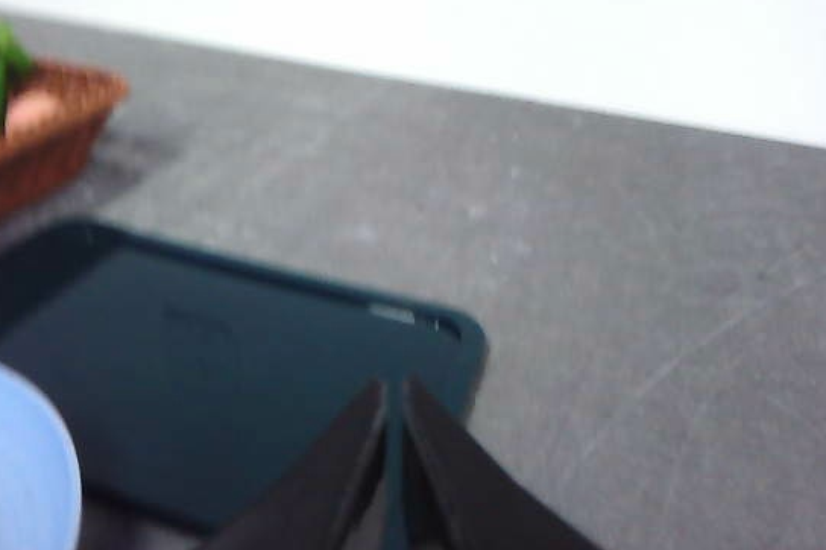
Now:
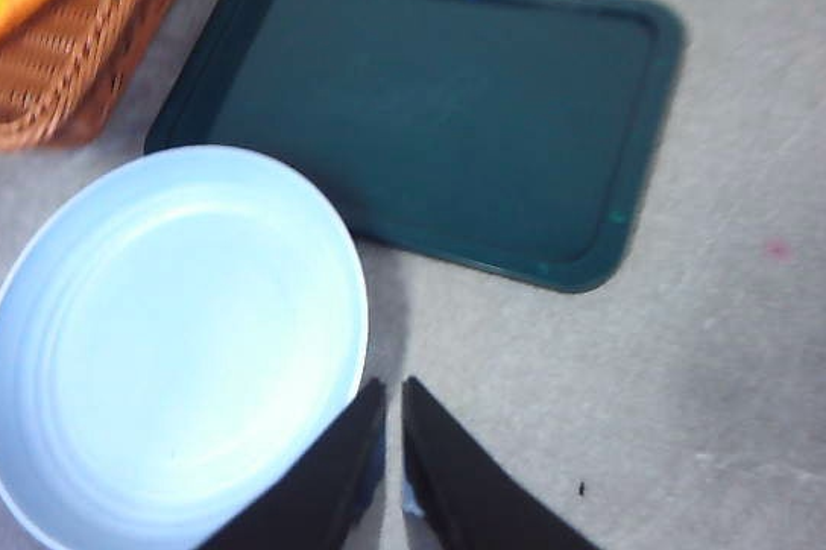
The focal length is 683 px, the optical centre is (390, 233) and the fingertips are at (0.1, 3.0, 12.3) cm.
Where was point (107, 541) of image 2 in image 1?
out of view
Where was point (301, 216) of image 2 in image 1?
[27, 444]
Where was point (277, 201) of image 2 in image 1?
[10, 424]
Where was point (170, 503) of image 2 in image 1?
out of view
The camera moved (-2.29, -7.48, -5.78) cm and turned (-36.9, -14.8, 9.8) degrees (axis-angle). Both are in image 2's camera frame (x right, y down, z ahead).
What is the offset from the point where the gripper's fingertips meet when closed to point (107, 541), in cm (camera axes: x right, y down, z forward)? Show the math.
In image 1: out of view, so can't triangulate
Depth ≈ 28.5 cm
Right of the camera = (x - centre x) * depth / focal length = (107 - 390) * 28.5 / 683 = -11.8 cm
Down from the camera = (y - centre y) * depth / focal length = (541 - 233) * 28.5 / 683 = 12.9 cm
Offset = (right, down, depth) - fingertips = (-11.8, 12.9, 28.5) - (0.1, 3.0, 12.3) = (-11.9, 9.9, 16.2) cm
Is that point where the fingertips would close? no
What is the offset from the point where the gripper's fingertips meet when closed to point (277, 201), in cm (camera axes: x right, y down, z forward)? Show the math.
In image 1: (10, 424)
Lens distortion: small
Without the rotation = (10, 424) rotated by (36.9, 14.8, -9.8) degrees = (214, 14)
Disparity in y = 14 - 201 = -187 px
Pixels from centre = 14 - 233 = -219 px
Depth = (focal length * move down - pixels from centre * move ahead) / disparity = (683 * (-7.48) - (-219) * (-5.78)) / (-187) = (-5108.84 - 1265.82) / (-187) = -6374.66 / (-187) = 34.1 cm
Right of the camera = (x - centre x) * depth / focal length = (277 - 390) * 34.1 / 683 = -5.6 cm
Down from the camera = (y - centre y) * depth / focal length = (201 - 233) * 34.1 / 683 = -1.6 cm
Offset = (right, down, depth) - fingertips = (-5.6, -1.6, 34.1) - (0.1, 3.0, 12.3) = (-5.7, -4.6, 21.8) cm
Is that point where the fingertips would close? no
